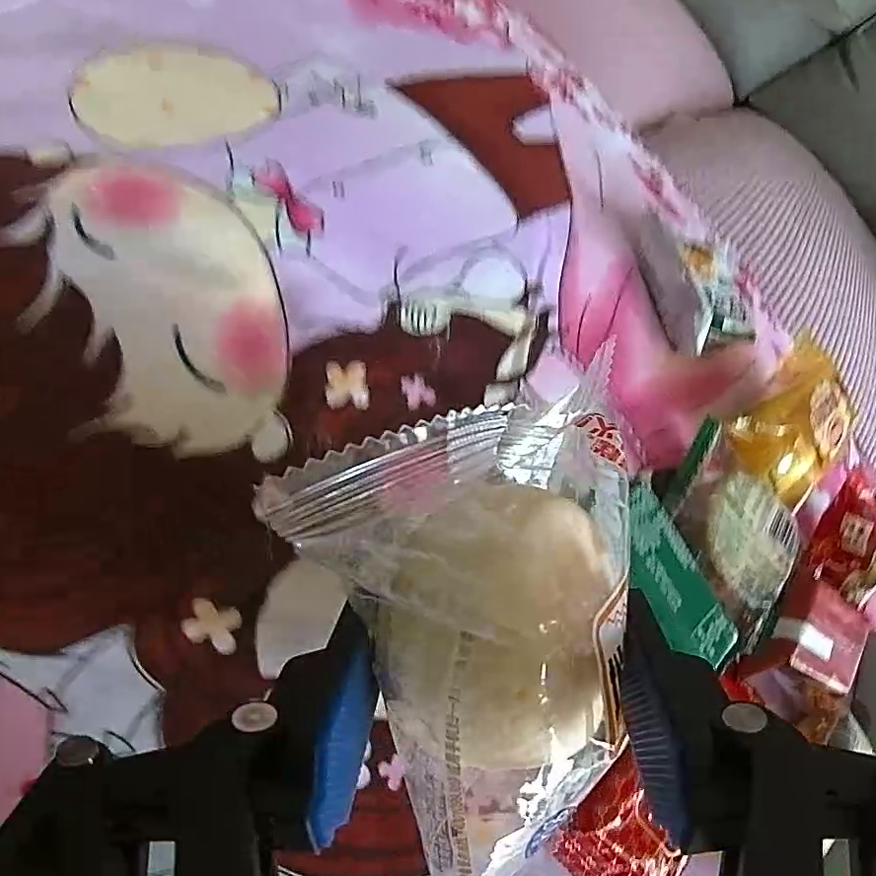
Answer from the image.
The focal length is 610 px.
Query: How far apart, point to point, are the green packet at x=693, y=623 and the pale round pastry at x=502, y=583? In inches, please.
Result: about 4.2 inches
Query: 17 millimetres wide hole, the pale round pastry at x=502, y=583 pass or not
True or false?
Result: false
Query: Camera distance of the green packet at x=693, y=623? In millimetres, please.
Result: about 180 millimetres
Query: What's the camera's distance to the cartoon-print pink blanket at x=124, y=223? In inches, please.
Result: about 5.2 inches
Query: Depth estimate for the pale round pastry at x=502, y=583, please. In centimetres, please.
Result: about 9.9 centimetres
